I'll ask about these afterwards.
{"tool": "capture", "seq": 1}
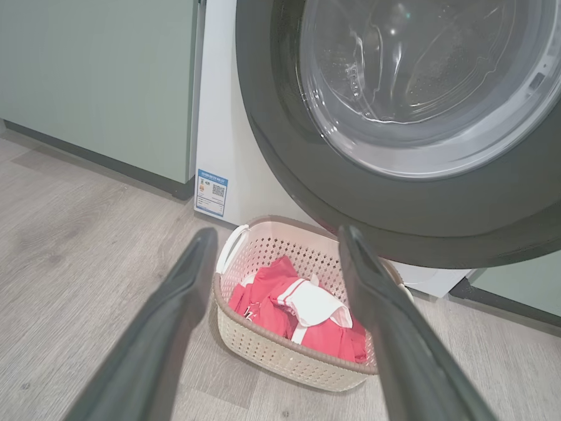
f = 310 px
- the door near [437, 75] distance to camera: 45.6 cm
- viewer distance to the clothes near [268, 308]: 50.8 cm
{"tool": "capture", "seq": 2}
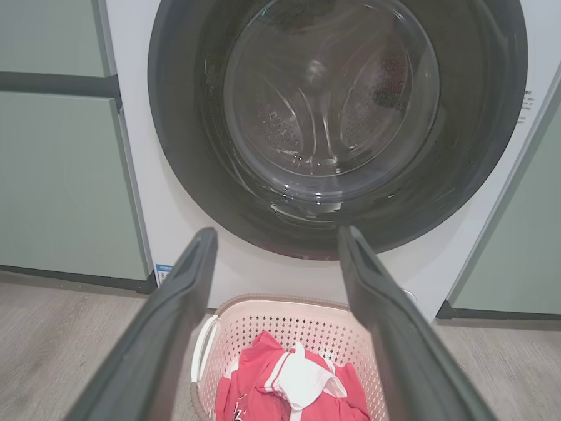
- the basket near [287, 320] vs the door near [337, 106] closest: the door
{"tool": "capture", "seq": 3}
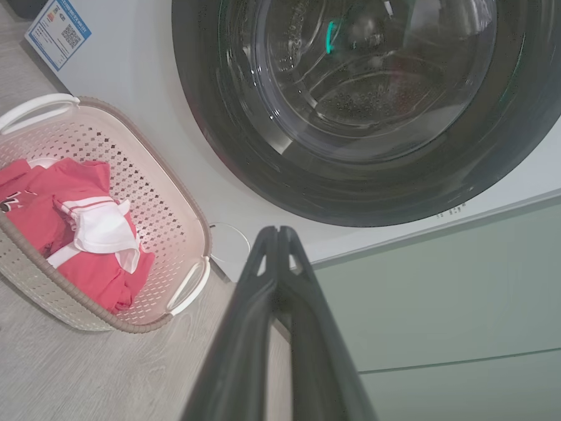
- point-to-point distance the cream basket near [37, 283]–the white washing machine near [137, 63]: 34.8 cm
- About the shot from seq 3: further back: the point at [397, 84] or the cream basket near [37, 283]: the point at [397, 84]
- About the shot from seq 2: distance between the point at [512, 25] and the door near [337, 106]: 23.0 cm
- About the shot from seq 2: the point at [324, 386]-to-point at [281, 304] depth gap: 9.2 cm
